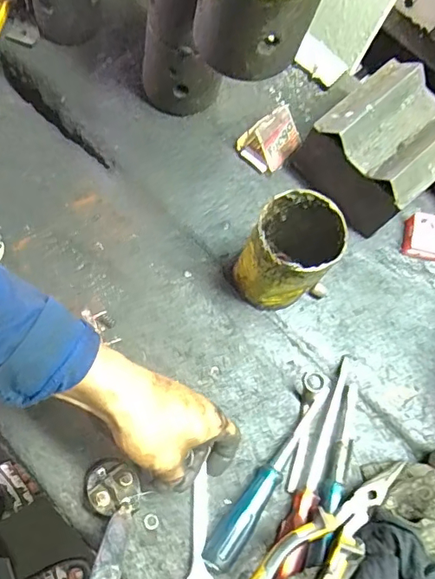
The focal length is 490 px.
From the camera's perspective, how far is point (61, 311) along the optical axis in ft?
1.133

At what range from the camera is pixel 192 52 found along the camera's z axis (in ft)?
1.668

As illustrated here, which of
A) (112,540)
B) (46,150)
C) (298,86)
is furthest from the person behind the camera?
(298,86)

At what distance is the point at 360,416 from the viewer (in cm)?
51.2

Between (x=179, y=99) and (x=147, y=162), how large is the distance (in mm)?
74

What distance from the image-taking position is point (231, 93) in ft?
2.001

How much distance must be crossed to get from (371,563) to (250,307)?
0.257 meters

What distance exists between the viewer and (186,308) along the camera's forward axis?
1.699ft

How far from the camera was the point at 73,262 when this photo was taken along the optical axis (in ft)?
1.717

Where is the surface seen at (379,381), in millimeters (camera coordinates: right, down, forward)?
(161, 96, 525)

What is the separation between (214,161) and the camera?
579 millimetres

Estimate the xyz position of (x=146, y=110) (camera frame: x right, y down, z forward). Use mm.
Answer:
(-88, -206, 590)

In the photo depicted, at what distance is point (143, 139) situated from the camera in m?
0.578

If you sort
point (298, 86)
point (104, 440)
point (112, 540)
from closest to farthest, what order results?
point (112, 540) < point (104, 440) < point (298, 86)

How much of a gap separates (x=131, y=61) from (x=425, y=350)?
1.524 feet

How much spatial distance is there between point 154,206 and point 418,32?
2.478 feet

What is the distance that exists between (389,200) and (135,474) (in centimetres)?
35.7

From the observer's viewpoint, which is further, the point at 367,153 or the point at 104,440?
the point at 367,153

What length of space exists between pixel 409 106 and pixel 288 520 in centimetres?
42.2

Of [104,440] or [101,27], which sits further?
[101,27]

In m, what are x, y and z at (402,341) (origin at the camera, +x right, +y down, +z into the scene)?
(0.187, 0.058, 0.545)

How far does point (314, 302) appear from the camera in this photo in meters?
0.542
